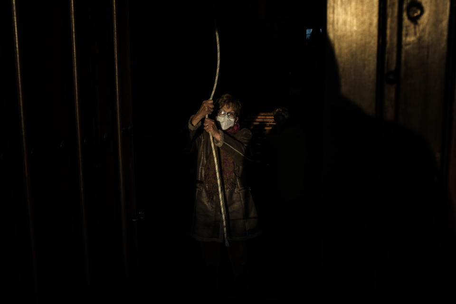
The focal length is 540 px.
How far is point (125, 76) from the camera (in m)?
3.357
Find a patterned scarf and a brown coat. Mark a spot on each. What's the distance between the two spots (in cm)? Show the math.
Patterned scarf: pixel (225, 170), depth ≈ 455.6 cm
Brown coat: pixel (232, 198), depth ≈ 454.0 cm
Offset across the image ≈ 24.3 cm
Depth offset = 455.6 - 454.0 = 1.6 cm
Straight-line distance = √(offset across the image² + depth offset²) = √(24.3² + 1.6²) = 24.4 cm
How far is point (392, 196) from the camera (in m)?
2.986
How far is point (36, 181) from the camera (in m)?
2.846
